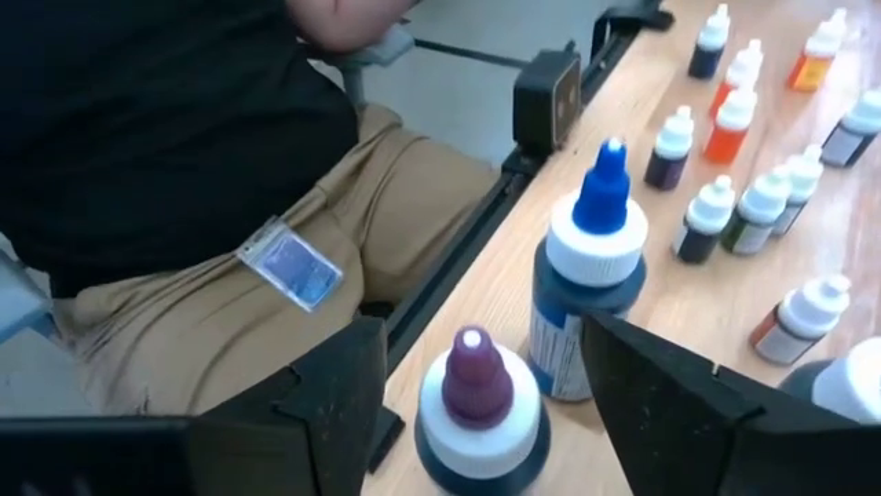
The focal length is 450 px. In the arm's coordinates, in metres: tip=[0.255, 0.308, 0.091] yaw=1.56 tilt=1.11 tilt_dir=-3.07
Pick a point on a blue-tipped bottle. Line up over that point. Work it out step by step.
Blue-tipped bottle: pixel (588, 276)
Going straight down, the gripper lands at: (505, 455)
Gap right in the picture ~ 0.030 m
Gap up in the picture ~ 0.020 m
Picture right, in the arm's axes = (cos(yaw), sin(yaw)) = (cos(1.56), sin(1.56)) = (0.011, 1.000)
Picture up, in the arm's axes = (-sin(yaw), cos(yaw)) = (-1.000, 0.011)
Move = gap right * picture right + gap up * picture up = 0.030 * (0.011, 1.000) + 0.020 * (-1.000, 0.011) = (-0.020, 0.030) m
New position = tip + move = (0.255, 0.308) + (-0.020, 0.030) = (0.235, 0.338) m
Length of the move = sqrt((-0.020)**2 + 0.030**2) = 0.036 m
Lined up before the move (within 0.02 m)? 0.036 >= 0.02, so no
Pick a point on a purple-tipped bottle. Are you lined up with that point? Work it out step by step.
Purple-tipped bottle: pixel (474, 414)
Going straight down, the gripper lands at: (505, 455)
Gap right in the picture ~ -0.004 m
Gap up in the picture ~ -0.024 m (measured parallel to the ground, though from here the point appears above the landing spot)
Picture right, in the arm's axes = (cos(yaw), sin(yaw)) = (cos(1.56), sin(1.56)) = (0.011, 1.000)
Picture up, in the arm's axes = (-sin(yaw), cos(yaw)) = (-1.000, 0.011)
Move = gap right * picture right + gap up * picture up = -0.004 * (0.011, 1.000) + (-0.024) * (-1.000, 0.011) = (0.024, -0.004) m
New position = tip + move = (0.255, 0.308) + (0.024, -0.004) = (0.279, 0.304) m
Length of the move = sqrt(0.024**2 + (-0.004)**2) = 0.024 m
Lined up (within 0.02 m)? 0.024 >= 0.02, so no
